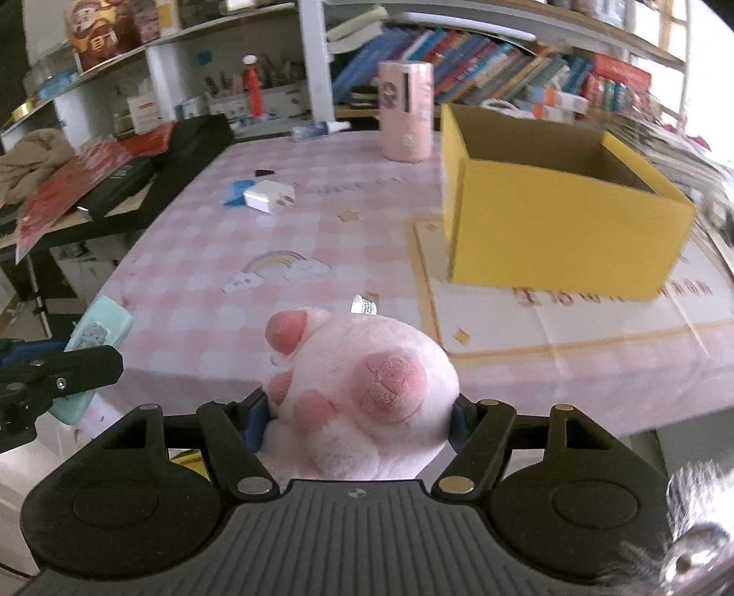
By my estimate, the pink plush paw at (362, 390) is 0.09 m from the camera.
By my estimate, the spot at pixel (222, 339) is 0.28 m from the camera.
The camera sees the spot at pixel (464, 51) at a depth of 0.59 m.
